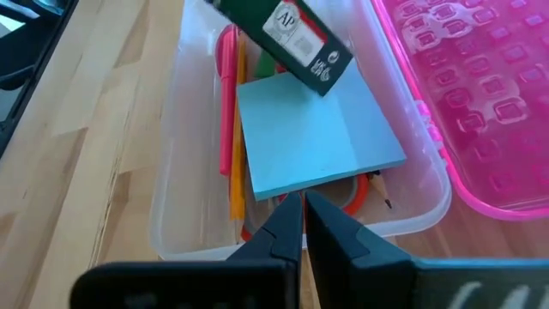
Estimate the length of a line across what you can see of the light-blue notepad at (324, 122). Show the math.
Physical span ≈ 7.7 cm
Endpoints: (245, 143), (379, 109)
Span in the image = √((379 − 245)² + (143 − 109)²) = 138 px
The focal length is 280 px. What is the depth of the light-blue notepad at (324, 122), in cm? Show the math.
Distance from the camera = focal length × physical span / span in the image = 280 × 7.7 / 138 = 15.6 cm
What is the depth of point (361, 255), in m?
0.060
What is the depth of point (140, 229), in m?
0.174
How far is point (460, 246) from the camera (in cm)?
12.4
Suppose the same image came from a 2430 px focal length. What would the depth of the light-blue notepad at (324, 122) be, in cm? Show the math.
Distance from the camera = focal length × physical span / span in the image = 2430 × 7.7 / 138 = 135.6 cm
